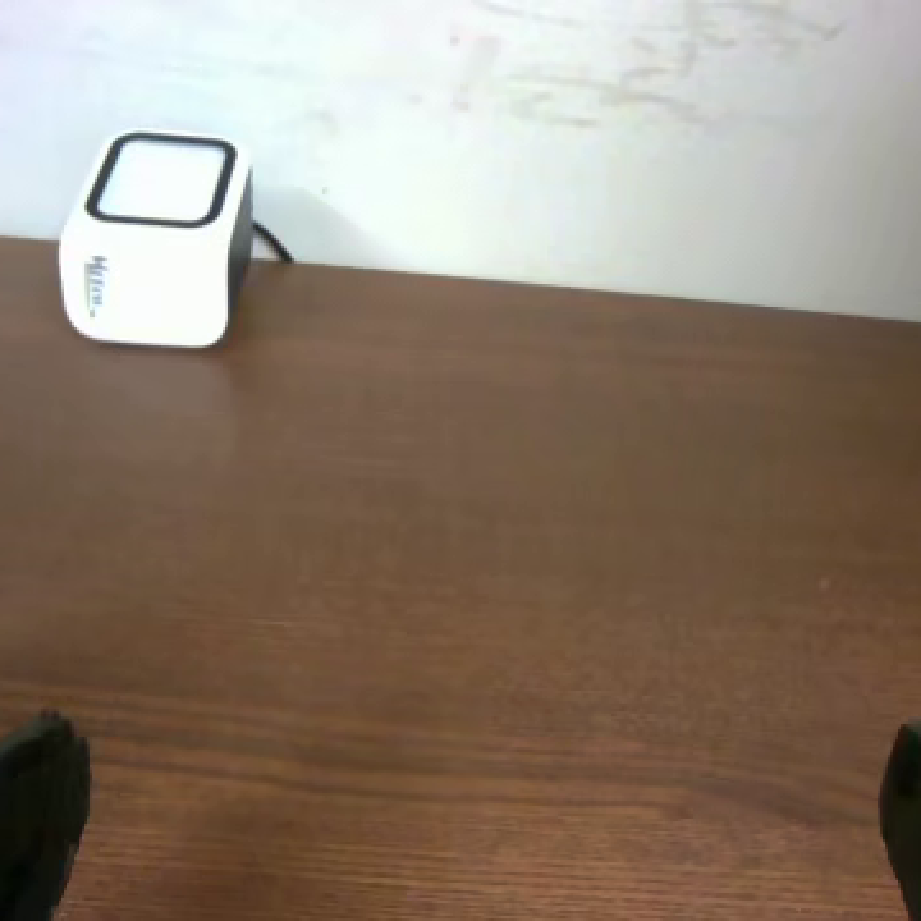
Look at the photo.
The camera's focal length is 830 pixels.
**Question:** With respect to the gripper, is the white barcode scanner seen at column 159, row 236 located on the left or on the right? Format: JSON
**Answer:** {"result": "left"}

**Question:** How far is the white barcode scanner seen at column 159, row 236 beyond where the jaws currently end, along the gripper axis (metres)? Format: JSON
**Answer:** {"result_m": 0.388}

